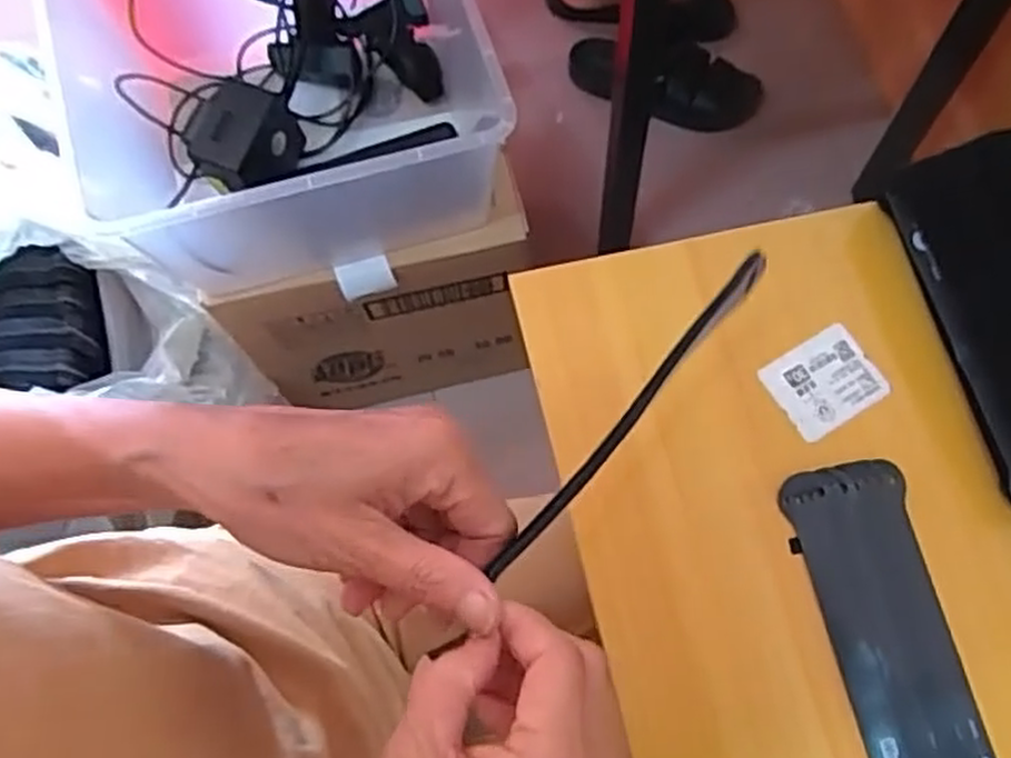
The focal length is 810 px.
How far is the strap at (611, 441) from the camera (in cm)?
30.9
